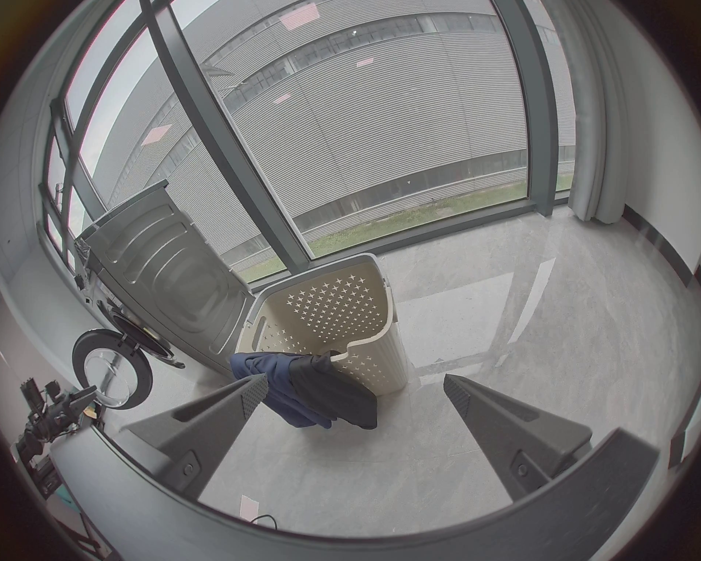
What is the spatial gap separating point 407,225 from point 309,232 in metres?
0.56

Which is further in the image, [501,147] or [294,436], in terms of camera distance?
[501,147]

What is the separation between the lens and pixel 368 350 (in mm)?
318

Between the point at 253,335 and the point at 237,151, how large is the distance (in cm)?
83.1

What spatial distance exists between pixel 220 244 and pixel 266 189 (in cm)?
50.5

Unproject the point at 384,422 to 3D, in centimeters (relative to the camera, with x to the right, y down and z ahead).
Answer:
(9.8, 41.3, 46.8)

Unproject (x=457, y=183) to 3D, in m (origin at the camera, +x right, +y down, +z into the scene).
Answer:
(0.553, -0.500, 0.839)

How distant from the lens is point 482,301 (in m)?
0.61

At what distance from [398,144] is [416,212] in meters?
0.37

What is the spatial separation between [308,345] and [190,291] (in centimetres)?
46.7

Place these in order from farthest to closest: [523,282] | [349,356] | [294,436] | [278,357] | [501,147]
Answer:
[501,147]
[523,282]
[294,436]
[278,357]
[349,356]

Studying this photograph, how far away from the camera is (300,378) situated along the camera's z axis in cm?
34.3

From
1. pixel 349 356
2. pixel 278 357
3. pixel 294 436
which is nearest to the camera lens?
pixel 349 356

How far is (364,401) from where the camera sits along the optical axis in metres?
0.40

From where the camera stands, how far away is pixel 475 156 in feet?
2.38

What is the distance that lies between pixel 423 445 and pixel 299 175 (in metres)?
1.14

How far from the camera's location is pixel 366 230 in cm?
105.0

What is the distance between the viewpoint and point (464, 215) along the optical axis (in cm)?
93.8

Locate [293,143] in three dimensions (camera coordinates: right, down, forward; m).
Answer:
(-0.260, -0.625, 0.735)

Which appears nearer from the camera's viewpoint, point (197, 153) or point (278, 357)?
point (278, 357)

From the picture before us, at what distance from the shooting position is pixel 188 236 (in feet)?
1.86

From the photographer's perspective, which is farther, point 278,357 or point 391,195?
point 391,195

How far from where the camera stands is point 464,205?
3.015ft
